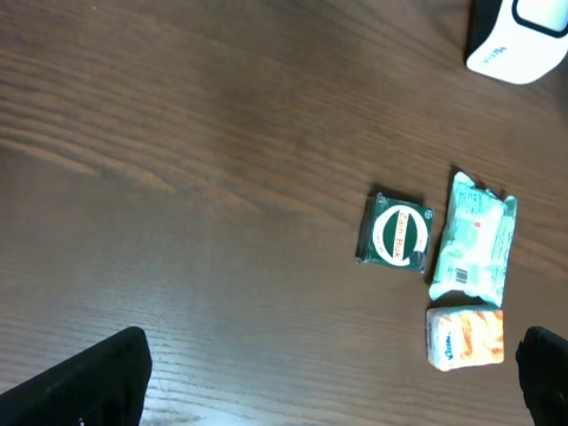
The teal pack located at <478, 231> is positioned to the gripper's right.
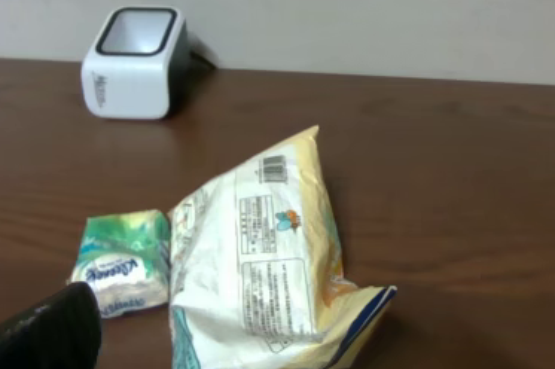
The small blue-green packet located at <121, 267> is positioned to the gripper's left.
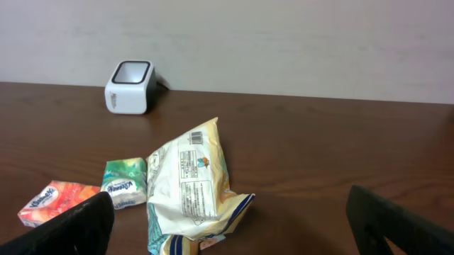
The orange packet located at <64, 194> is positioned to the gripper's left.
